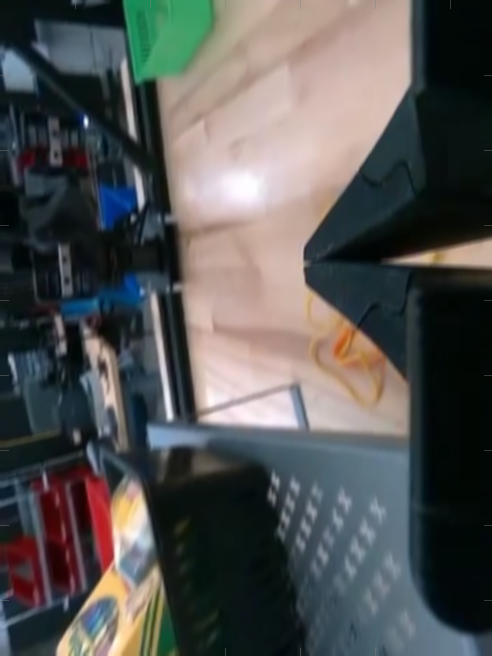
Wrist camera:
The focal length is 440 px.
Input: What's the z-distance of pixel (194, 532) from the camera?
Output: 6.8 inches
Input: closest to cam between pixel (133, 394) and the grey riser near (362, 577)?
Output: the grey riser near (362, 577)
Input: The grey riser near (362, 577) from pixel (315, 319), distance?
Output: 11.1 inches
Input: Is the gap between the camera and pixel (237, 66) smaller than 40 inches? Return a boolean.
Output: true
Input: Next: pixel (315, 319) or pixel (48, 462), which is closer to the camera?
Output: pixel (315, 319)
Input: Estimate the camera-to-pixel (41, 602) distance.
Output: 146.1 inches
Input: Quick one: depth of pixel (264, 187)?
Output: 17.4 inches
